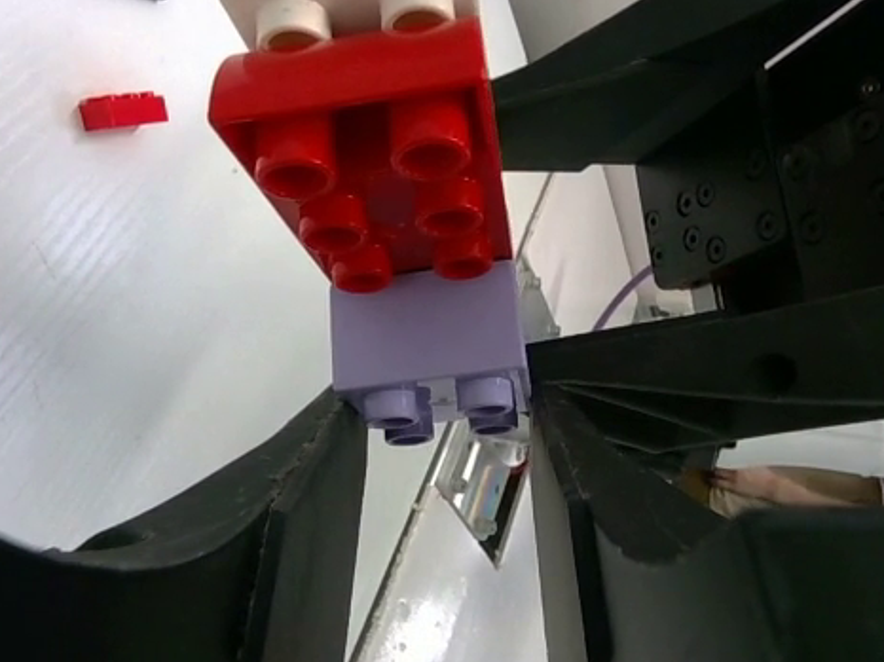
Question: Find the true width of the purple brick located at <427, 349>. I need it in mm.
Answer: 31 millimeters

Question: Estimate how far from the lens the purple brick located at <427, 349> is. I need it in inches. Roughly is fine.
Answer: 5 inches

